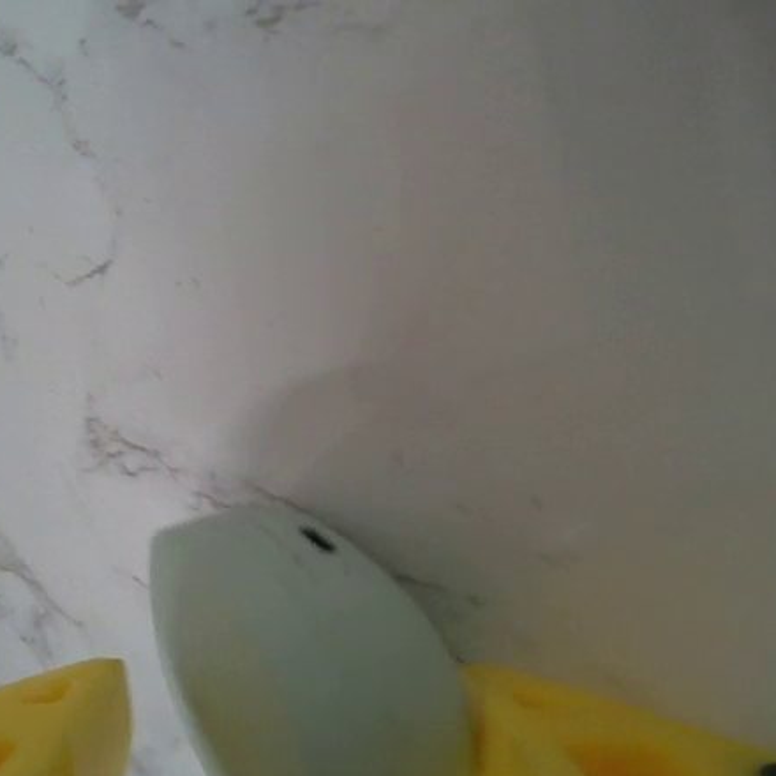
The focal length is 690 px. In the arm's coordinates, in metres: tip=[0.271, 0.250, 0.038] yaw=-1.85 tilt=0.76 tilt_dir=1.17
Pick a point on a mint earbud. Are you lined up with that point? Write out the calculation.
Mint earbud: pixel (305, 688)
Going straight down, the gripper lands at: (297, 685)
Gap right in the image ~ 0.009 m
Gap up in the image ~ 0.009 m
Image right, in the arm's axes = (cos(yaw), sin(yaw)) = (cos(-1.85), sin(-1.85)) = (-0.276, -0.961)
Image up, in the arm's axes = (-sin(yaw), cos(yaw)) = (0.961, -0.276)
Move = gap right * image right + gap up * image up = 0.009 * (-0.276, -0.961) + 0.009 * (0.961, -0.276) = (0.006, -0.011) m
Target = tip + move = (0.271, 0.250) + (0.006, -0.011) = (0.277, 0.239) m
Distance to move = sqrt(0.006**2 + (-0.011)**2) = 0.013 m
Lined up (within 0.02 m)? 0.013 < 0.02, so yes
